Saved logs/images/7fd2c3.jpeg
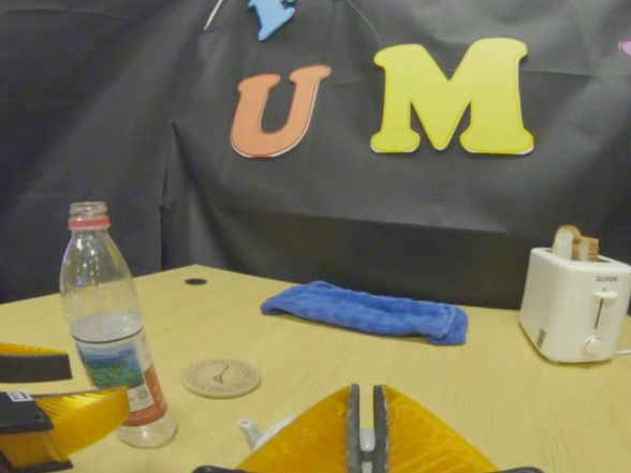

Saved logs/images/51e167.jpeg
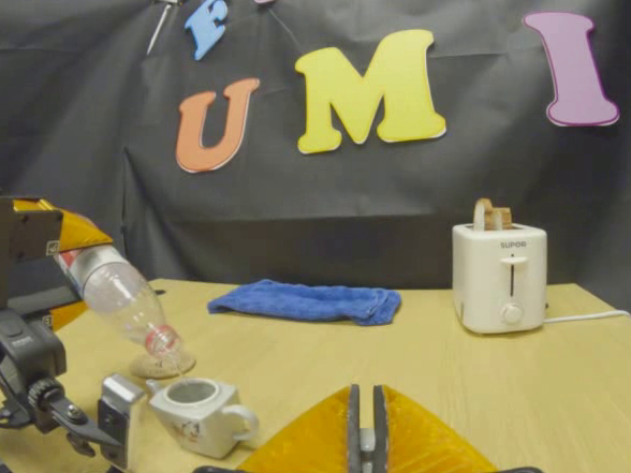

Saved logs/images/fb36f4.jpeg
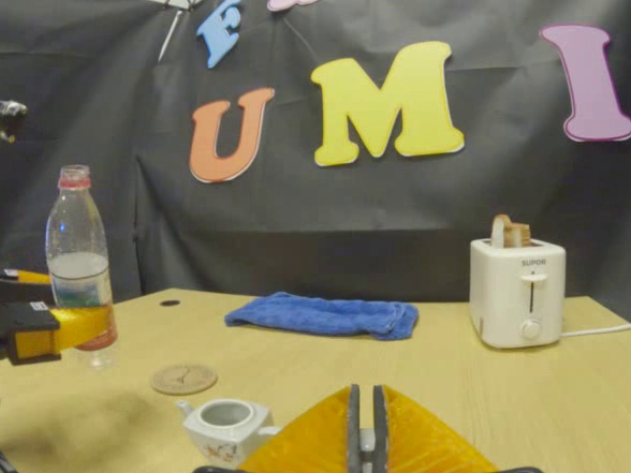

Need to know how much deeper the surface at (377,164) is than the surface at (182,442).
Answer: It's 47.0 centimetres deeper.
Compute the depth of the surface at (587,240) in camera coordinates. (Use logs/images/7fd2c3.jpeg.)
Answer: Depth: 39.2 centimetres.
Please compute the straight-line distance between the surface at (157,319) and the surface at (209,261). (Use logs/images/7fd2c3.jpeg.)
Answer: Around 51.7 centimetres.
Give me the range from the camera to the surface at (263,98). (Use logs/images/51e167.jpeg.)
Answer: The surface at (263,98) sits about 86.5 centimetres away.
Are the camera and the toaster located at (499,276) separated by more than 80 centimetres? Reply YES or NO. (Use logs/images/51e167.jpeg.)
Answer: NO
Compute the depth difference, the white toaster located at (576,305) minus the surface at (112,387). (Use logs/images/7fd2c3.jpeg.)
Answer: by 14.1 centimetres
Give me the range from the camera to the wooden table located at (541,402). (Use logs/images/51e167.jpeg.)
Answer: The wooden table located at (541,402) sits about 22.4 centimetres away.
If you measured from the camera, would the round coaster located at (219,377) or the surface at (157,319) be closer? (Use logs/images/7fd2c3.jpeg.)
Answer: I'd say the round coaster located at (219,377).
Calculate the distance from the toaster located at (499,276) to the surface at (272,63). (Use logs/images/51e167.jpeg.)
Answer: About 85.2 centimetres.
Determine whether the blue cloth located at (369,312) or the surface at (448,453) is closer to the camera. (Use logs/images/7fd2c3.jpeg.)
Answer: Should be the surface at (448,453).
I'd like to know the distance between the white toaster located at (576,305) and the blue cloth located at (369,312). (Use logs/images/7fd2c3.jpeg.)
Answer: Close to 33.5 centimetres.
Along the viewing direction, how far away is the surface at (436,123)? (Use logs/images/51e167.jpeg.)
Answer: Estimated at 62.4 centimetres.
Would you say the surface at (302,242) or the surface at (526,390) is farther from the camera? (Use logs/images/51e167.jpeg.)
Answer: The surface at (302,242) sits farther back.
